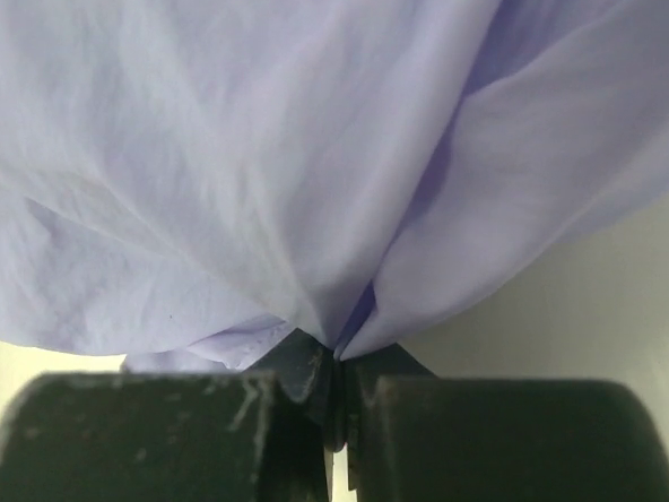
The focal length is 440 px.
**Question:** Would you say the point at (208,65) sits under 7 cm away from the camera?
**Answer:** No.

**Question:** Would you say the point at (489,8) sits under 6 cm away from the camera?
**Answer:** No.

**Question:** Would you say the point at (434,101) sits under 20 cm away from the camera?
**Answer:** Yes.

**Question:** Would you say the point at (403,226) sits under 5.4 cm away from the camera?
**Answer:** No.

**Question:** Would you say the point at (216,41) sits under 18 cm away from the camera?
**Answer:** Yes.

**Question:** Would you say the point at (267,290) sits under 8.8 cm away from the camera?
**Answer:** No.

